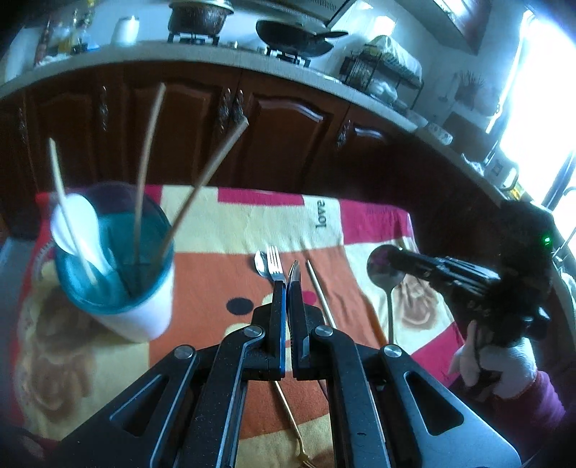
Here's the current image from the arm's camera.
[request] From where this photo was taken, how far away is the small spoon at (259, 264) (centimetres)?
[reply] Around 33.7 cm.
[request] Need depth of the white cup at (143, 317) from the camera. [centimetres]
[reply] The white cup at (143, 317) sits about 15.2 cm away.
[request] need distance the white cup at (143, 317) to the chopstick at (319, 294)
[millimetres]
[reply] That's roughly 256 mm.
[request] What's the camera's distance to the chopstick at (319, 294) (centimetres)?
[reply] Its depth is about 33.8 cm.
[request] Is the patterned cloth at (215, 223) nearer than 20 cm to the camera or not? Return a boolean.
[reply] False
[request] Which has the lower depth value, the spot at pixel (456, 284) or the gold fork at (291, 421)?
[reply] It looks like the spot at pixel (456, 284) is nearer.
